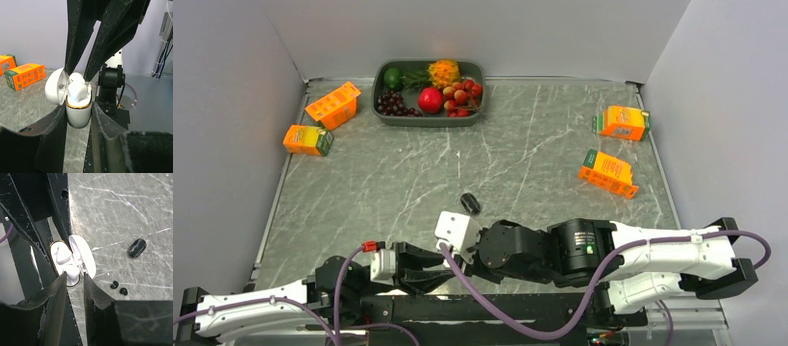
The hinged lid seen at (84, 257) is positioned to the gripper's right.
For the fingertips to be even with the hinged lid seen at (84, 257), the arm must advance 12 millimetres.
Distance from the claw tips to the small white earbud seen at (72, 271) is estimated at 6 millimetres.
